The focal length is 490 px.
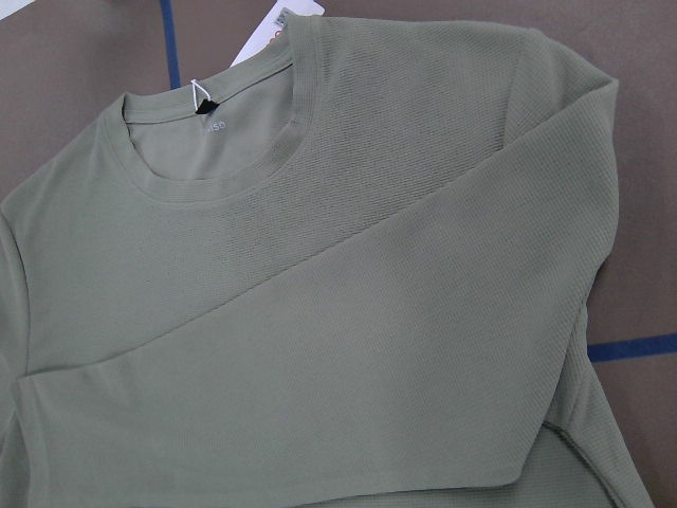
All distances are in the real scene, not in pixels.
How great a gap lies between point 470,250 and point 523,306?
46 millimetres

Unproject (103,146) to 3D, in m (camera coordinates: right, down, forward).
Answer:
(-0.207, -0.093, 0.428)

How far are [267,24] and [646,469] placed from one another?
0.38 metres

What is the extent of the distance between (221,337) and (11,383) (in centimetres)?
23.5

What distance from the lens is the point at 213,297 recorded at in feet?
1.22

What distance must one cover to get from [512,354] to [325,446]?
0.14 m

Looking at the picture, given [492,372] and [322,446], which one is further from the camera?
[322,446]

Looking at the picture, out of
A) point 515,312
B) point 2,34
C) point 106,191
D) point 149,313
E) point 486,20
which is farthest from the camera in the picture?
point 2,34

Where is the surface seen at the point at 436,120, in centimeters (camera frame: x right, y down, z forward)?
(6.3, -8.7, 32.1)

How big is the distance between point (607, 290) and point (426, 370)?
0.11 meters

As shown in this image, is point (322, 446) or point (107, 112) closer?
point (322, 446)

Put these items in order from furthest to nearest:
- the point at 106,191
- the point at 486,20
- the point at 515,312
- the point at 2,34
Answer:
the point at 2,34
the point at 106,191
the point at 486,20
the point at 515,312

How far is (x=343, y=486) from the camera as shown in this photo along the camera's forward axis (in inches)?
12.45

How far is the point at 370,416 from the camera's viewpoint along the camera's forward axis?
0.32 m

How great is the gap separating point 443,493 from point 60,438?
32.3 cm

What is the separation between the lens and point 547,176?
0.957 ft

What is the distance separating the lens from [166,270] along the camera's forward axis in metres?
0.39

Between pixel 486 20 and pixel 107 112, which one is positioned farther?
pixel 107 112

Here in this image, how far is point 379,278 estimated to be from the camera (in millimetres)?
322

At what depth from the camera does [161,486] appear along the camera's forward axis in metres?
0.37

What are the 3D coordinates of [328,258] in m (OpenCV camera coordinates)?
(-0.008, 0.004, 0.337)

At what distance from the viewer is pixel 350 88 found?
0.34m

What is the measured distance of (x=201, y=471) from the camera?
1.178 feet
